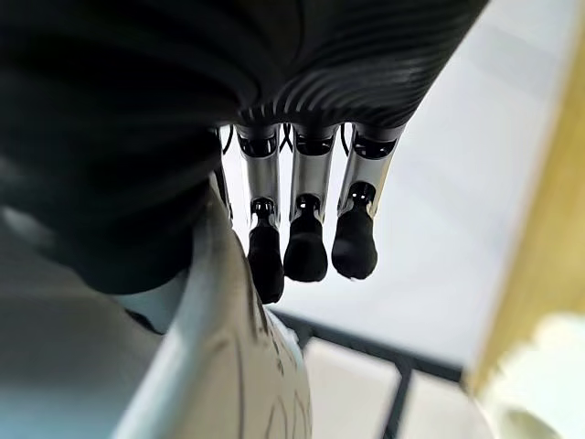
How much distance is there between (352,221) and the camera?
0.393 feet

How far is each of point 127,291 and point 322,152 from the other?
8.8 centimetres

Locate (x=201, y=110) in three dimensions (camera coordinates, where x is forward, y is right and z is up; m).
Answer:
(0.046, -0.014, 0.020)

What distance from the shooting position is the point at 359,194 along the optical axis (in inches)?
4.71

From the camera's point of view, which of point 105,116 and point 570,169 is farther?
point 570,169

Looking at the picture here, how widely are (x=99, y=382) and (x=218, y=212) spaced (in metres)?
0.04

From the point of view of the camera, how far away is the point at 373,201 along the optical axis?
12.3 centimetres

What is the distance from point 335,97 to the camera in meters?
0.07

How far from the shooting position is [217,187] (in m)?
0.07

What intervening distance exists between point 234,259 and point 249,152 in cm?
6.7

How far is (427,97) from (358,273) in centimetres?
30.1

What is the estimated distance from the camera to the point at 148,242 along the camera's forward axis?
0.05 m

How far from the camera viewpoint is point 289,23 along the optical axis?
0.04m

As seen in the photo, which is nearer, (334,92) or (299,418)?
(334,92)

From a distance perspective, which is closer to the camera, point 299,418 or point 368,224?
point 299,418

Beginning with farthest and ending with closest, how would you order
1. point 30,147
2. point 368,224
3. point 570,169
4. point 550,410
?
point 570,169 → point 550,410 → point 368,224 → point 30,147

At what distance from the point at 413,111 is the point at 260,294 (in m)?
0.08

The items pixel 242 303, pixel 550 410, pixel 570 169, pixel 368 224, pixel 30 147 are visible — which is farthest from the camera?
pixel 570 169

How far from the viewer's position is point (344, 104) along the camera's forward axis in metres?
0.07

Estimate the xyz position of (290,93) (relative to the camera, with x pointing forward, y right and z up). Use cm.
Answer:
(6.3, 0.1, 3.1)

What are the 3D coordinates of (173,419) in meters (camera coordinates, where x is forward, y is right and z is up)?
(0.046, -0.018, -0.032)

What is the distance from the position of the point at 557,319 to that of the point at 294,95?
0.29m

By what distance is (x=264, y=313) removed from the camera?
0.07 m
